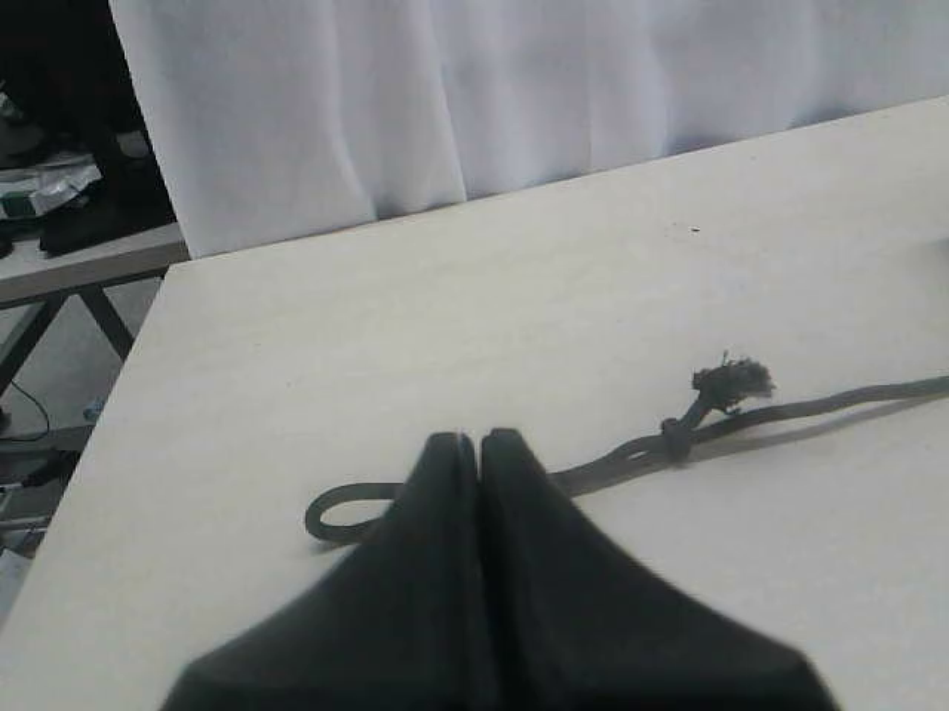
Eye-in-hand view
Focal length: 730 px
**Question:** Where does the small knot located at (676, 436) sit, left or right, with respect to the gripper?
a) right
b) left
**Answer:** a) right

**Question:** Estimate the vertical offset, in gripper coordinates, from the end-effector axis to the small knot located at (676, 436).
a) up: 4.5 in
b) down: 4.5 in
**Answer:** b) down: 4.5 in

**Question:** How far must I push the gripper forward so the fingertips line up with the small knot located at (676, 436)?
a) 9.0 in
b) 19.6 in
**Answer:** a) 9.0 in

